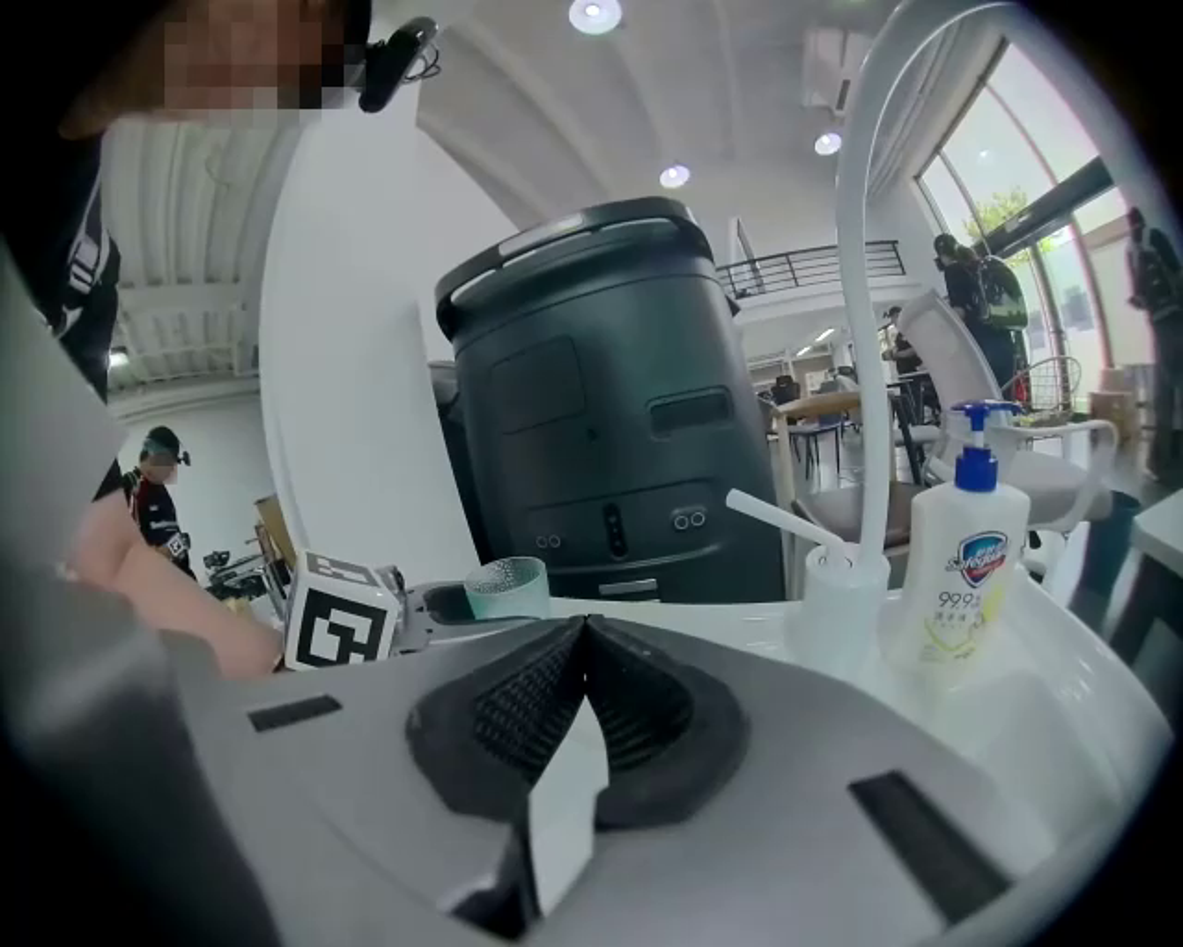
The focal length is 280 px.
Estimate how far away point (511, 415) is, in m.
0.439
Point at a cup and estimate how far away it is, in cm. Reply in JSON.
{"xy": [511, 596], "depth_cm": 22.6}
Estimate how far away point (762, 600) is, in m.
0.423
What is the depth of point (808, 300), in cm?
379.9
